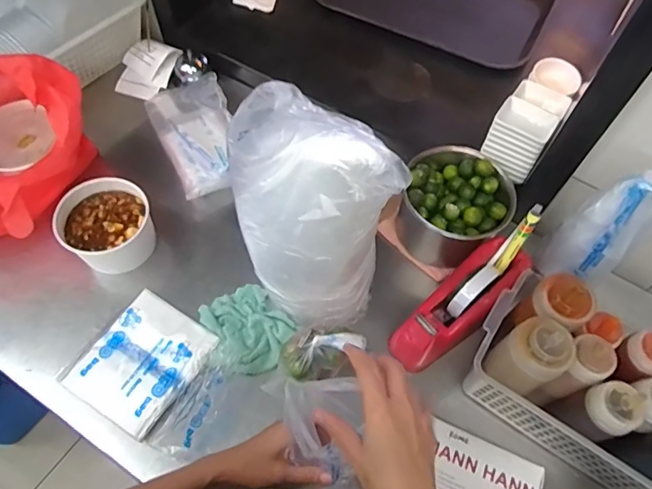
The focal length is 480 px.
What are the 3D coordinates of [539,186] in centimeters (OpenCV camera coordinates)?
(30.8, -8.5, 69.2)

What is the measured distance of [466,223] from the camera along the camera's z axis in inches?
25.94

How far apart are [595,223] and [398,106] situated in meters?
0.38

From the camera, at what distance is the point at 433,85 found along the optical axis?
0.87m

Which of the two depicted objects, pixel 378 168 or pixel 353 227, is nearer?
pixel 378 168

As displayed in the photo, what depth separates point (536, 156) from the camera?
27.13 inches

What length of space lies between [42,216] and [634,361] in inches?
32.27

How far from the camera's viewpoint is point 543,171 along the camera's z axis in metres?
0.67

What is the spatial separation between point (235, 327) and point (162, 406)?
132mm

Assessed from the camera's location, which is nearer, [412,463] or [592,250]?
[412,463]

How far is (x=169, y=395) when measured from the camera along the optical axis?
0.60 metres

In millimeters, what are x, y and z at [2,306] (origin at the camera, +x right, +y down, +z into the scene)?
(-458, 88, 674)

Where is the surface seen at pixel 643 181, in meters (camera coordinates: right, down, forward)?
(0.335, -0.066, 0.504)

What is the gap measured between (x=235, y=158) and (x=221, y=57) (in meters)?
0.48

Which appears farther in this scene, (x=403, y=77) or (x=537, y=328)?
(x=403, y=77)

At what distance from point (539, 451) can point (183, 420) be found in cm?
44.6

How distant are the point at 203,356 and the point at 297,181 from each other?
0.963 feet

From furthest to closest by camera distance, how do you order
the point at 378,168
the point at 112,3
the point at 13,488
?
the point at 13,488
the point at 112,3
the point at 378,168

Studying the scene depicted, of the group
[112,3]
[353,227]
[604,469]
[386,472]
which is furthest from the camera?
[112,3]

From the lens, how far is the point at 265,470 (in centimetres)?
49.9

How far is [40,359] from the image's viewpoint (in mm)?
625

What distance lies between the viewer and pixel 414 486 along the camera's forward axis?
36.1 centimetres

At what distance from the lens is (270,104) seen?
511mm
